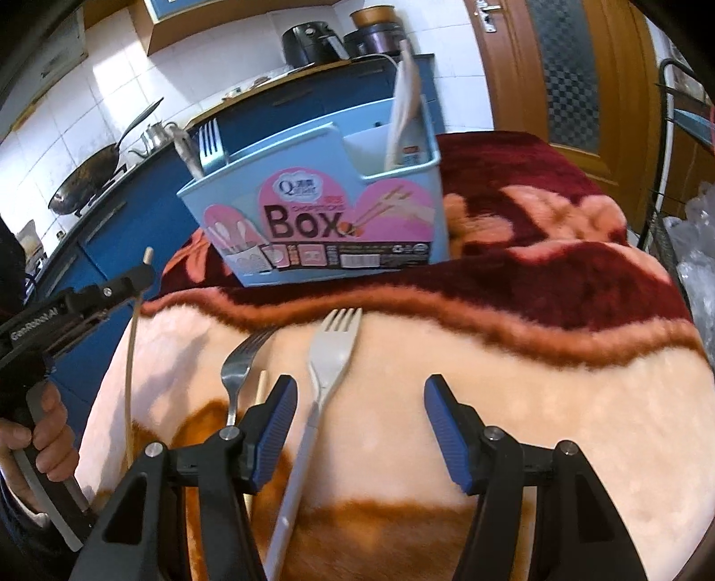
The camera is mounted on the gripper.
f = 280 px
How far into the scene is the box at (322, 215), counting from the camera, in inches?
6.3 in.
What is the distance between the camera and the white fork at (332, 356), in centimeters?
14.7 cm.
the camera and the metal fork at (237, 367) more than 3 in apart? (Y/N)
Y.
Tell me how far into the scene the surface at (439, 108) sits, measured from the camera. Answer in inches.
43.6 in.
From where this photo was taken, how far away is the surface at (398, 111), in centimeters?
13.9 cm.
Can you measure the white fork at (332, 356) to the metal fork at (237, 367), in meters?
0.059 m.
